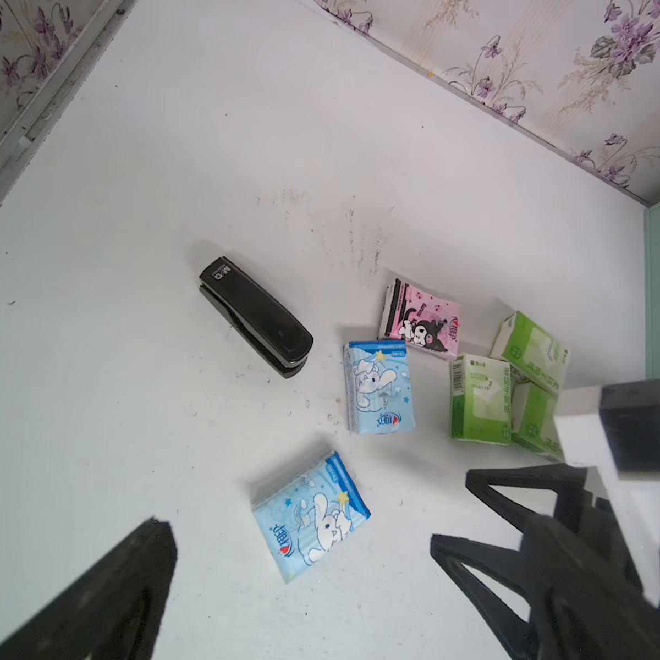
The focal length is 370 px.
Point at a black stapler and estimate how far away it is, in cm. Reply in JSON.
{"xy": [281, 340], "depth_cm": 28.0}
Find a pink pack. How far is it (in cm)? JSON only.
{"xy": [421, 317], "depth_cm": 34.2}
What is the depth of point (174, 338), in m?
0.30
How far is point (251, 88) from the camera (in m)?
0.39
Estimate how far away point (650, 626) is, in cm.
6.1
